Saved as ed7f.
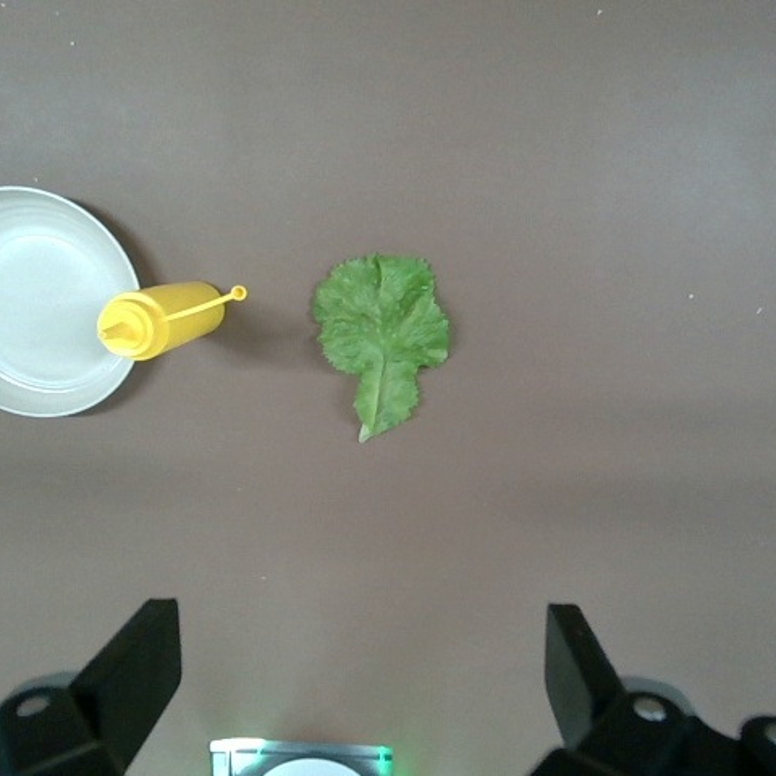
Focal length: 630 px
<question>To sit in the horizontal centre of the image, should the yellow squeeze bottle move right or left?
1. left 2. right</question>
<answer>2</answer>
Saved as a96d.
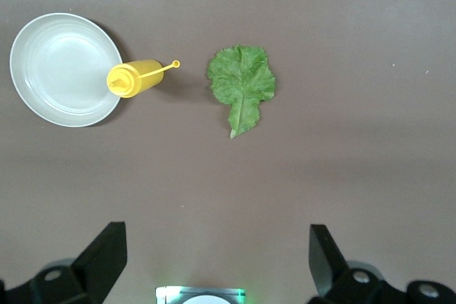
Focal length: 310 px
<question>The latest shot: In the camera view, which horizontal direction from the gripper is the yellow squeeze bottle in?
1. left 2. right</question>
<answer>1</answer>
